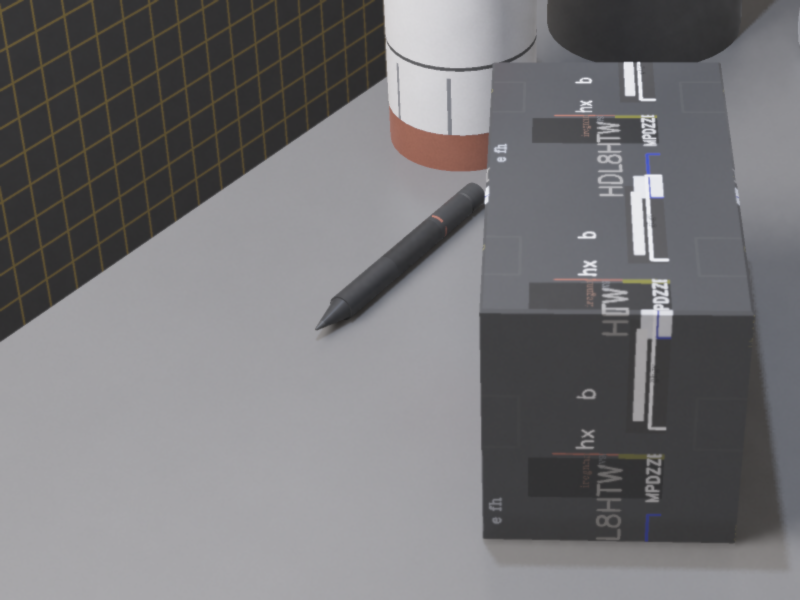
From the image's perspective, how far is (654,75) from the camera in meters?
0.591

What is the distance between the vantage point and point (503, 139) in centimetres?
56.5

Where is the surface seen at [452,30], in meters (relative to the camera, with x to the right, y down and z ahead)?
(0.018, -0.091, 0.666)

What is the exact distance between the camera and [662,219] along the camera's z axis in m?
0.529

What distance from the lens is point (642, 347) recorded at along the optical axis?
50.2 cm

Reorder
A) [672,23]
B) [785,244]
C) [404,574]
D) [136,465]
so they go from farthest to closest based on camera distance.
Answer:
[672,23] > [785,244] > [136,465] > [404,574]

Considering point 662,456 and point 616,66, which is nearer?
point 662,456

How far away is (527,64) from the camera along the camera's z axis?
599mm

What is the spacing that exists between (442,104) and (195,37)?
55.0cm

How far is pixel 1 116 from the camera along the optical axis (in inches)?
43.08

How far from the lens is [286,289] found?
25.38 inches

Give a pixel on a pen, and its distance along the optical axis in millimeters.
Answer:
[402, 255], 644 millimeters

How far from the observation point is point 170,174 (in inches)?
48.52

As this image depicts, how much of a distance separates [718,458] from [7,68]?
66.0cm

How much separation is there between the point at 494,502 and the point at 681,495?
0.050 m

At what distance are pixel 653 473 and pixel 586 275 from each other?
0.192ft

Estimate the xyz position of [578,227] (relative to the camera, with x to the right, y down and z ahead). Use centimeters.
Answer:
(4.8, -1.9, 52.7)

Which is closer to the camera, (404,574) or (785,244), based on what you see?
(404,574)
